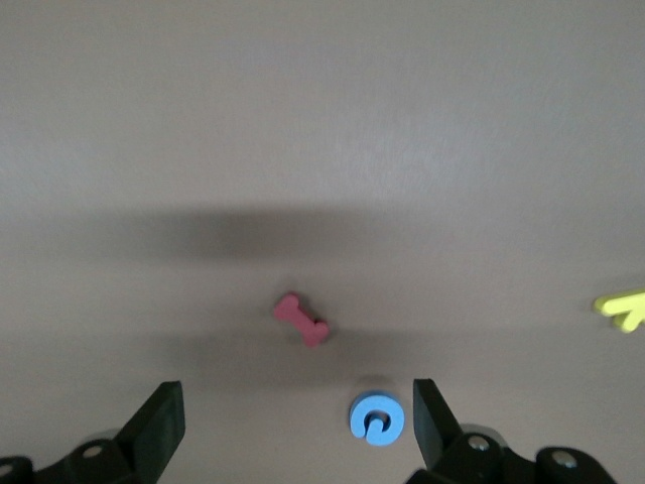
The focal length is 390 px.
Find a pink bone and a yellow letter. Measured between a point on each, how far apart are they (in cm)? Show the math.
Pink bone: pixel (301, 321), depth ≈ 22.5 cm
Yellow letter: pixel (625, 308), depth ≈ 22.0 cm
Difference in the image plane ≈ 18.5 cm
Depth difference = 22.5 - 22.0 = 0.5 cm
Total distance = sqrt(difference in the image plane^2 + depth difference^2) = sqrt(18.5^2 + 0.5^2) = 18.5 cm
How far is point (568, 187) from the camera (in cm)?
21.7
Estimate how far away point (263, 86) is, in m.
0.214
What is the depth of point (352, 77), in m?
0.212
